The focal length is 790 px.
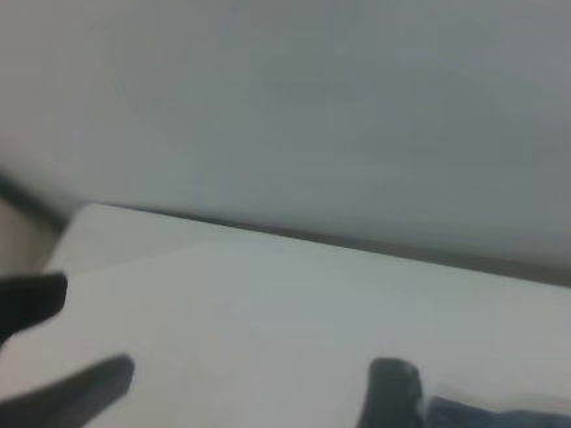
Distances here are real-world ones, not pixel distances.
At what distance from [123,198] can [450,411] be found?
1.804 ft

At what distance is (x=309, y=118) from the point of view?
649 millimetres

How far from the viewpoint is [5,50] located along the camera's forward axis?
0.752 m

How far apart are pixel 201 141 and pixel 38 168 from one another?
1.204ft

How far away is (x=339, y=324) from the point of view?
0.773m

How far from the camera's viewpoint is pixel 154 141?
0.822 m

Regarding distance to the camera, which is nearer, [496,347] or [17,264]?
[496,347]

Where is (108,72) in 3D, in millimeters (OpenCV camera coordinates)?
(-156, -126, 714)

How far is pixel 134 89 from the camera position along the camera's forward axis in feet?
2.378

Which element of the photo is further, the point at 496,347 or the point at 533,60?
the point at 496,347

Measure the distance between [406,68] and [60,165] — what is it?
59.4cm

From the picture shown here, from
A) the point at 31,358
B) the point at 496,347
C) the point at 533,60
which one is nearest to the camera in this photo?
the point at 533,60

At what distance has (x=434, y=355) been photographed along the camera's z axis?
2.292 ft

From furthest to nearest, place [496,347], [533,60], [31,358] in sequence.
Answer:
1. [31,358]
2. [496,347]
3. [533,60]

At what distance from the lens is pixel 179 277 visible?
0.938 metres

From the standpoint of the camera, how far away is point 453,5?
1.498 ft

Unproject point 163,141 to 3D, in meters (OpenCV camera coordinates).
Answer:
(-0.124, -0.074, 0.813)

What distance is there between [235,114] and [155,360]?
0.334 metres

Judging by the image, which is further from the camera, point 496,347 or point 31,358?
point 31,358

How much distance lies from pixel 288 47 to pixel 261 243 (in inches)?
14.06

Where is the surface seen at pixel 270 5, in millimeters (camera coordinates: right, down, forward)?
(-10, -138, 526)

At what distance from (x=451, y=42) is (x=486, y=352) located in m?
0.298

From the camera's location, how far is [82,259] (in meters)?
1.065
